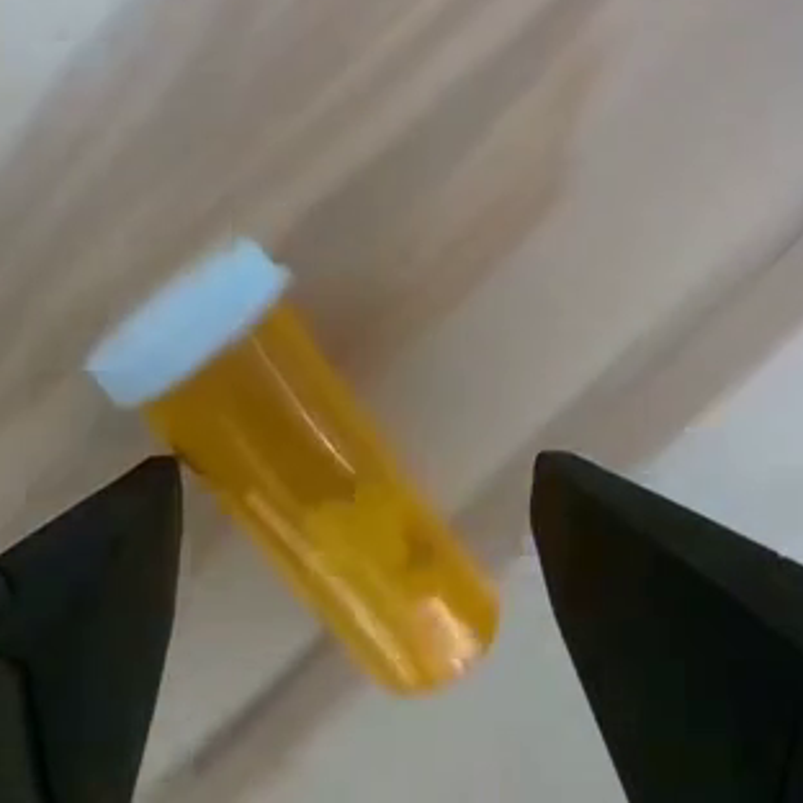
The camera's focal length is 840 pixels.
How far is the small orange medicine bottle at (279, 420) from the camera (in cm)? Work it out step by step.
True size ~ 6.6 cm
Edges: (160, 292), (488, 644)
Apparent size = sqrt((488 - 160)**2 + (644 - 292)**2) = 481 px
Distance = focal length * true size / apparent size = 840 * 6.6 / 481 = 11.5 cm
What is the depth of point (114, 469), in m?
0.126
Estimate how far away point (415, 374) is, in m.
0.125
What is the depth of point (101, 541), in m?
0.079
